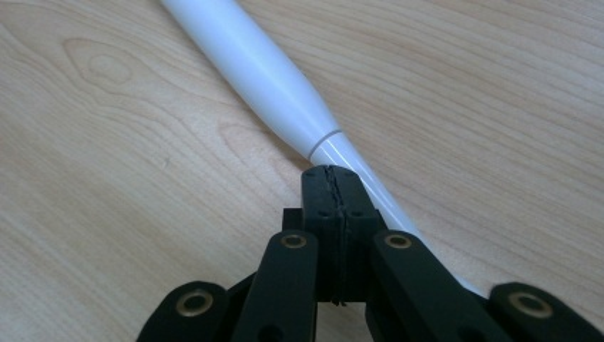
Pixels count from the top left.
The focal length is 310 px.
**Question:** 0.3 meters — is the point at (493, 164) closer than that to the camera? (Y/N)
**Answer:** Y.

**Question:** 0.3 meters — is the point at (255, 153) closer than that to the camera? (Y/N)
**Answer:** Y.

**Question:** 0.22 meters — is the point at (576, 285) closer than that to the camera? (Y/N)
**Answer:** Y.

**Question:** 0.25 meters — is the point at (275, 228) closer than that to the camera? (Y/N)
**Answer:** Y.

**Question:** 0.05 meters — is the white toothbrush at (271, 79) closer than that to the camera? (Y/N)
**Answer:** N.

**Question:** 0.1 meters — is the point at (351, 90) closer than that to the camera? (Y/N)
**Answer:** N.

